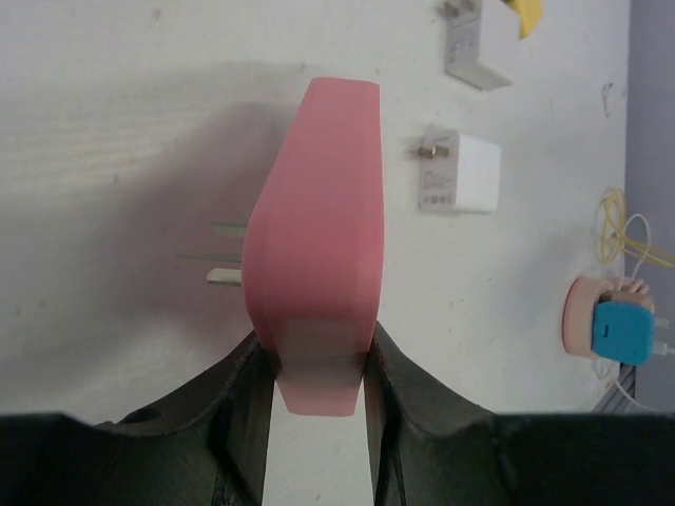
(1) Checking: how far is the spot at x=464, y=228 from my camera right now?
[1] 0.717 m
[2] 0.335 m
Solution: [2]
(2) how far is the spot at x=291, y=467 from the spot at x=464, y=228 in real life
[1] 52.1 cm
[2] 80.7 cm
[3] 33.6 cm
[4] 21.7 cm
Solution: [4]
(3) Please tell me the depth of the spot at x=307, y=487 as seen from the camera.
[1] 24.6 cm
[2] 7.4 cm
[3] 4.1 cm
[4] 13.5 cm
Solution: [1]
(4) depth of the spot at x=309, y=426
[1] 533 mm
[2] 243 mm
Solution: [2]
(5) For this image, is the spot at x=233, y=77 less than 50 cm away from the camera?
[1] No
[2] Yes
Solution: [2]
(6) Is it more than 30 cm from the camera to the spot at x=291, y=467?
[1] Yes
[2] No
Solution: [2]
